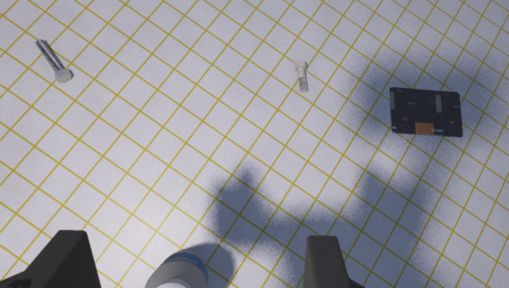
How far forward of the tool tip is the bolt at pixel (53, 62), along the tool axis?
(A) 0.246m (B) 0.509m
A
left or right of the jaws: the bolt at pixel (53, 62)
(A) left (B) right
A
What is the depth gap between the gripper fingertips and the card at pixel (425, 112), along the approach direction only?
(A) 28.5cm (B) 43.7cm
A
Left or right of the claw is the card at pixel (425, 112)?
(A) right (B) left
A
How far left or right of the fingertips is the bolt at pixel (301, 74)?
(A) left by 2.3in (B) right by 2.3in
B
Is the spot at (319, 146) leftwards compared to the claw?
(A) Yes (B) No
B
